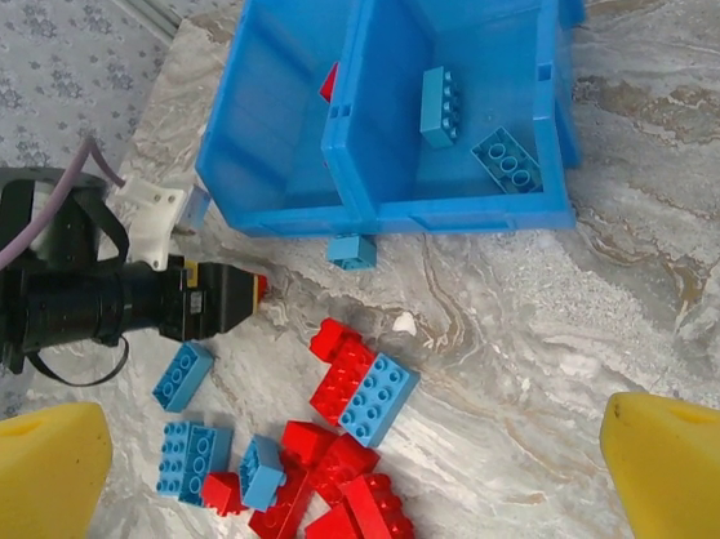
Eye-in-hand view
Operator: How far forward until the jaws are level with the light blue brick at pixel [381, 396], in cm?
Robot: Roughly 22.0 cm ahead of the tips.
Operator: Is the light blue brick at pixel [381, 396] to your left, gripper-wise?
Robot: No.
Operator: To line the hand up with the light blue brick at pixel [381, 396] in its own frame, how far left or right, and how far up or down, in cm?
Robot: Move the gripper 2.3 cm to the right and 20.4 cm down.
